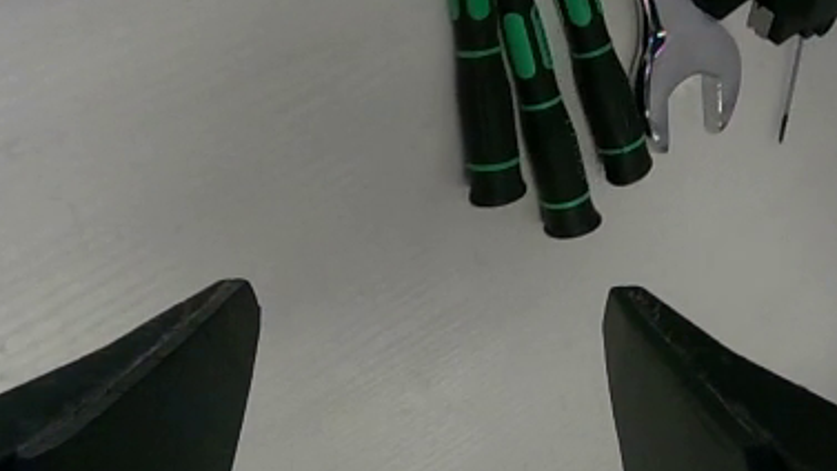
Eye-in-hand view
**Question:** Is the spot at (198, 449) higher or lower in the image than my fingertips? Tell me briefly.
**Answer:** In the image, the spot at (198, 449) appears lower than the fingertips.

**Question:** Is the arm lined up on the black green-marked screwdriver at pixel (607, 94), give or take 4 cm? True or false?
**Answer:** False.

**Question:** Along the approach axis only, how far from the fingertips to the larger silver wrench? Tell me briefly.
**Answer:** 15.3 cm or so.

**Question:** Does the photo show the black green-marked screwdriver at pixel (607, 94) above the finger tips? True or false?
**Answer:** True.

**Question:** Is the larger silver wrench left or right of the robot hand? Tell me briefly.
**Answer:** Confirmed: right.

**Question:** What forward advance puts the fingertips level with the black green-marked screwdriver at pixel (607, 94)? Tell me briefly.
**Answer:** About 12.2 cm along the axis.

